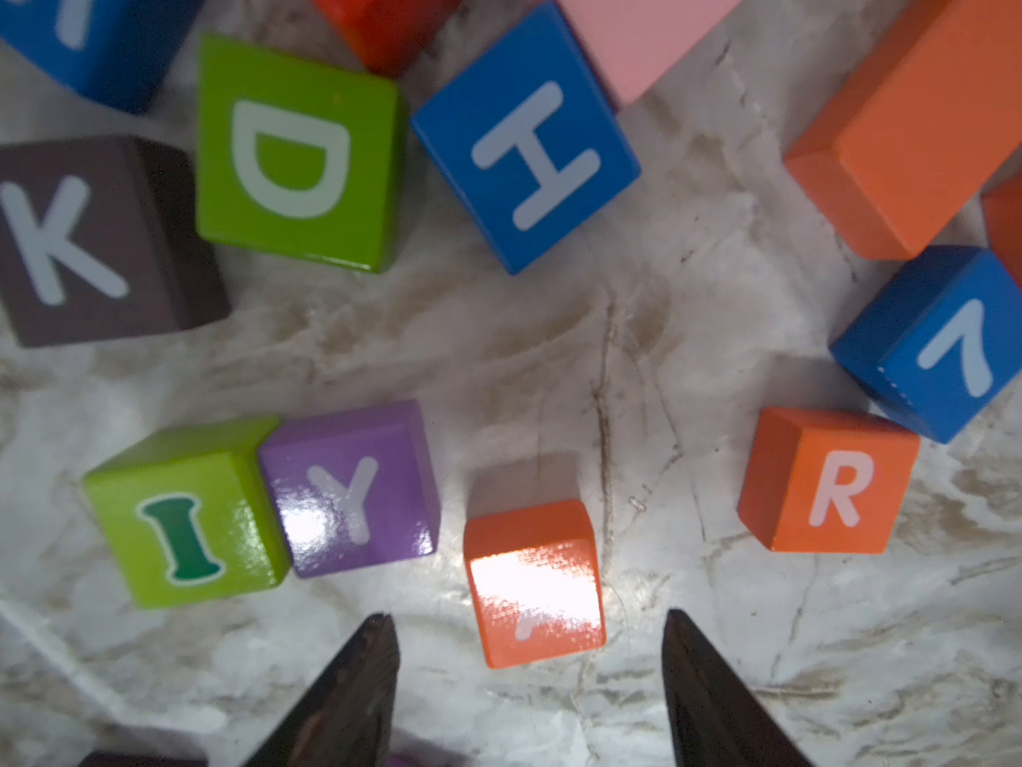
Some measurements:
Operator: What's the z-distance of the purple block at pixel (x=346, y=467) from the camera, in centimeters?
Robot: about 8.9 centimeters
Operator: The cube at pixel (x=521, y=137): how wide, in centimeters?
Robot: about 2.8 centimeters
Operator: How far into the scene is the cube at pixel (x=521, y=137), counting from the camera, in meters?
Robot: about 0.075 meters
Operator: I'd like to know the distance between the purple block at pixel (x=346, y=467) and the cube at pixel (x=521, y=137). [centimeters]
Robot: about 6.5 centimeters
